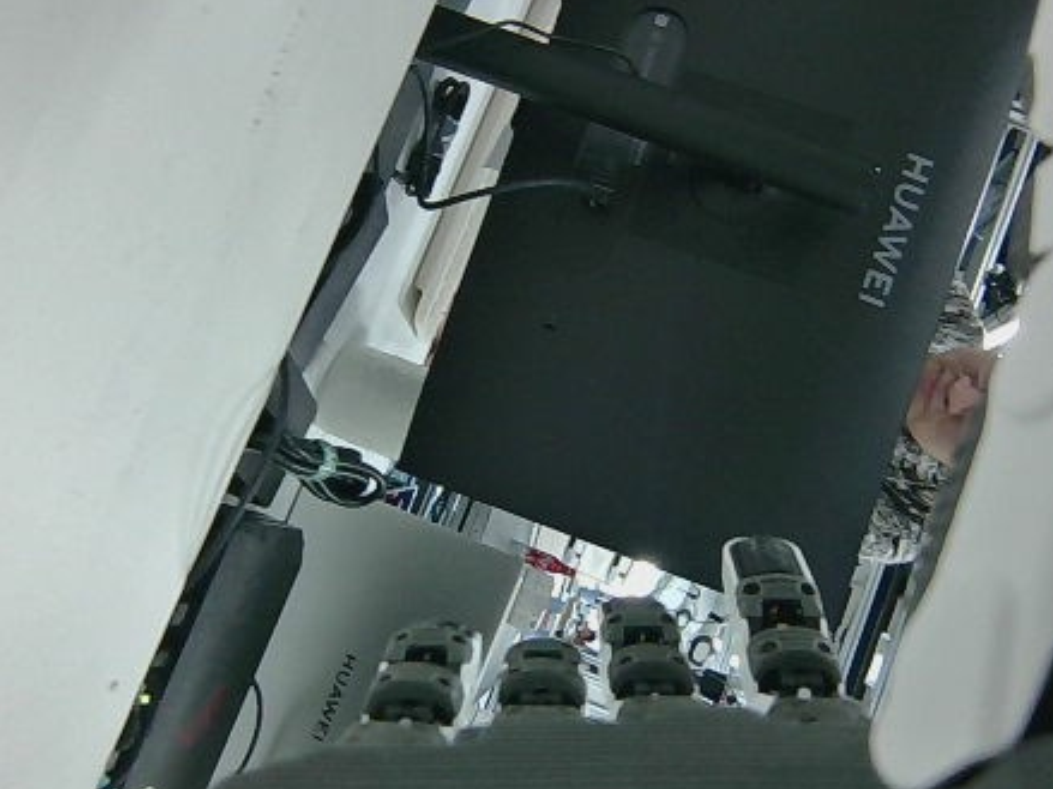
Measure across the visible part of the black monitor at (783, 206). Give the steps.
Real size ≈ 31.3 cm
Endpoints: (516, 115), (954, 264)
Apparent size = √((954 − 516)² + (264 − 115)²) = 463 px
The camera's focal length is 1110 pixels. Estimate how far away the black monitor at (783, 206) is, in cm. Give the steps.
Distance = focal length × real size ÷ apparent size = 1110 × 31.3 ÷ 463 = 75.0 cm
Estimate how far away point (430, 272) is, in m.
1.075
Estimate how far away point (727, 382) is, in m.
0.740
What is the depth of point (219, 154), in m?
0.416
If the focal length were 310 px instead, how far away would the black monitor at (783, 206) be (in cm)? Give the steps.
Distance = focal length × real size ÷ apparent size = 310 × 31.3 ÷ 463 = 21.0 cm
